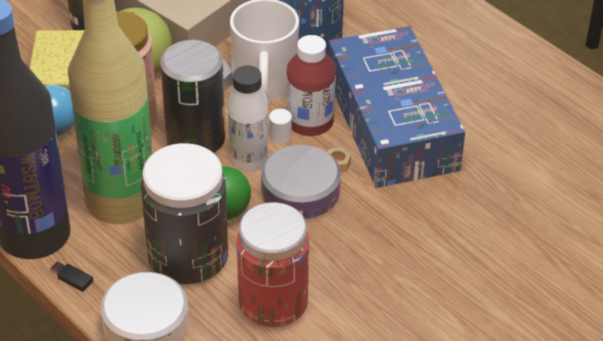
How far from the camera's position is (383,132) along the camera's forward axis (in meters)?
1.59

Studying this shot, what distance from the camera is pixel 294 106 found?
64.88 inches

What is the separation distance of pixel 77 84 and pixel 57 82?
0.23 m

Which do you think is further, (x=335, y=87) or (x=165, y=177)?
(x=335, y=87)

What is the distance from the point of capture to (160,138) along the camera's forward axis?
1.67 metres

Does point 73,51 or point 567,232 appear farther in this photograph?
point 73,51

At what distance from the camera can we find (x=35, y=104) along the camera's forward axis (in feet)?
4.63

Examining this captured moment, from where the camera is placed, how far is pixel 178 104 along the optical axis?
5.203ft

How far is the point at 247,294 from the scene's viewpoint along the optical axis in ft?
4.77

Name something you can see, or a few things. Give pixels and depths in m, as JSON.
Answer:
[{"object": "mug", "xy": [265, 54], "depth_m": 1.650}]

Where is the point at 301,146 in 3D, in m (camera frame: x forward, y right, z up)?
(1.611, 0.000, 0.026)

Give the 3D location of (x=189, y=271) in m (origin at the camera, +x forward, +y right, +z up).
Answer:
(1.498, -0.112, -0.102)

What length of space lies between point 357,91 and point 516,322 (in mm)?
318

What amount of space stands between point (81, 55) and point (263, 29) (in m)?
0.34

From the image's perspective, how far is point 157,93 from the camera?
171.9cm

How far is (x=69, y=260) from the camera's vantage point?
1540mm

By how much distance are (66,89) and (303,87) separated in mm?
265

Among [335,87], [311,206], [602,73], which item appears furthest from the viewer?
[602,73]
